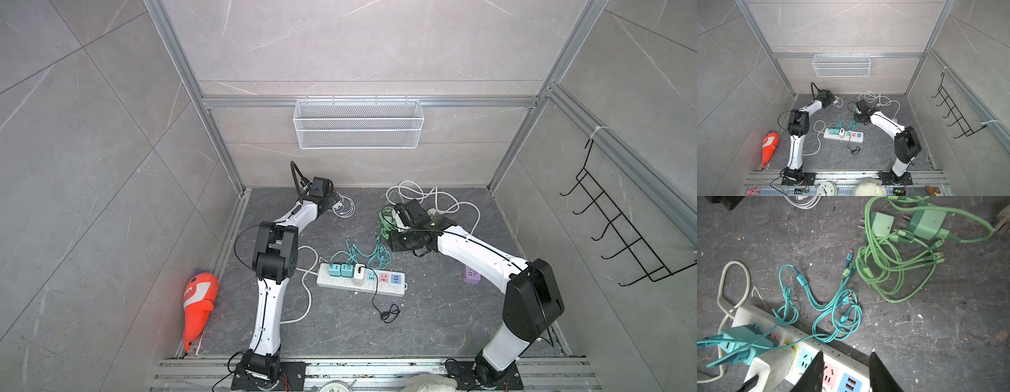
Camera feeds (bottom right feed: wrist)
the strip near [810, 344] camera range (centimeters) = 20.1
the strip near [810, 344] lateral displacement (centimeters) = left by 6.4
